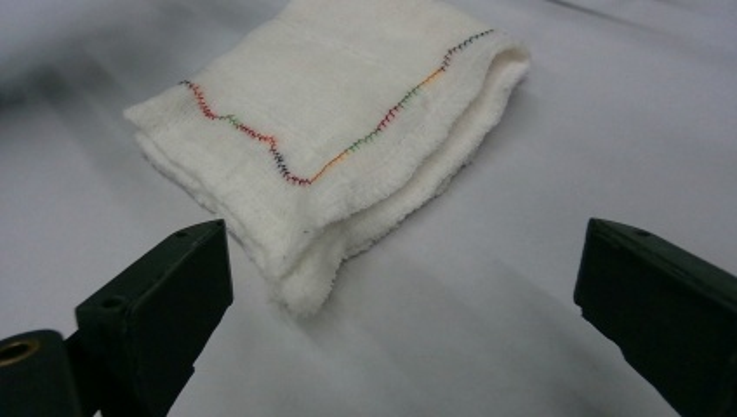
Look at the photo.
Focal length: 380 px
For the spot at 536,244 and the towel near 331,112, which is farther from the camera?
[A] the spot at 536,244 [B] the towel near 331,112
B
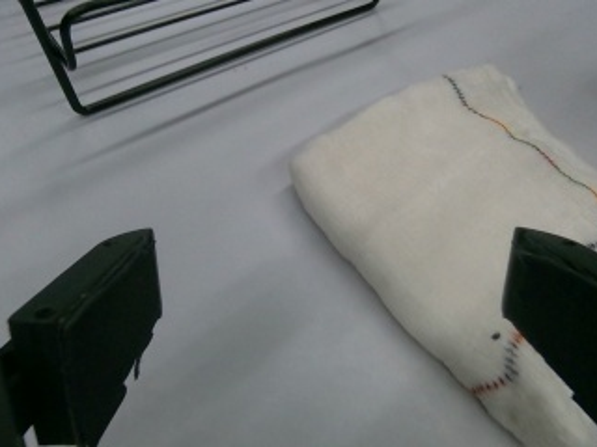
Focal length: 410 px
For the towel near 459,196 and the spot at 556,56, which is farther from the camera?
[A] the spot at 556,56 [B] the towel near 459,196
A
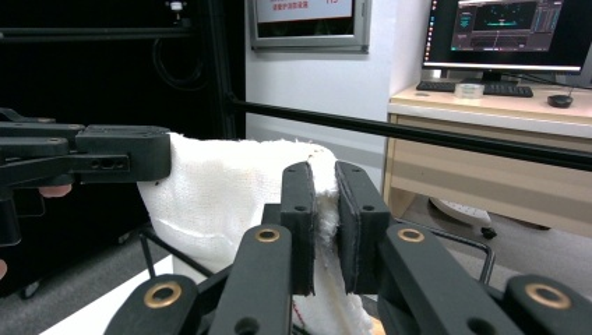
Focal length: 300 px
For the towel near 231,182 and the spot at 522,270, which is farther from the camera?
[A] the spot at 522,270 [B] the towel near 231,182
A
